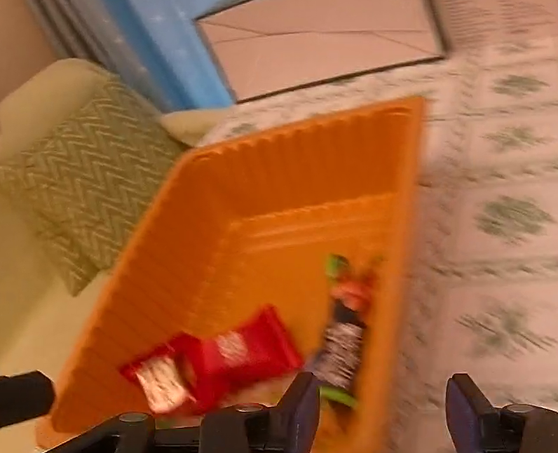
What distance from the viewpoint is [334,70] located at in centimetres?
57.9

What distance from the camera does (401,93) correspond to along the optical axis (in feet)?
1.633

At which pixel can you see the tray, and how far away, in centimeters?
(258, 189), 43.1 centimeters

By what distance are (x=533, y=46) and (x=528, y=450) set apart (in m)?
0.503

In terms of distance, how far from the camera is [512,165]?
0.346 meters

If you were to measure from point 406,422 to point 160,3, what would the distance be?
123.9 cm

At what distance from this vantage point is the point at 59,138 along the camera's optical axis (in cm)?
117.7

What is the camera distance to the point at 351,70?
0.573 meters

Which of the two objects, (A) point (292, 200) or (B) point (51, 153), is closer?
(A) point (292, 200)

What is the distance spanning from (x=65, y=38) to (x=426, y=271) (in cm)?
151.9

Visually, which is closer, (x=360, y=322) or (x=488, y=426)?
(x=488, y=426)

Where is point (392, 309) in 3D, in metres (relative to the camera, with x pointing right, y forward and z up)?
(0.049, 0.222, -0.036)

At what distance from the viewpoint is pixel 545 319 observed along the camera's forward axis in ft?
0.818

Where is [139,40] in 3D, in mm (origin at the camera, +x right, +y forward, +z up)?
(-401, 1352, 508)

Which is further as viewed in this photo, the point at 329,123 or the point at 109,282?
the point at 329,123

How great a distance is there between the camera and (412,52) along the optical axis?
0.529 m

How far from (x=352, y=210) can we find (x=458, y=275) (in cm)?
11.6

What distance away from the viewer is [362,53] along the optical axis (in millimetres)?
554
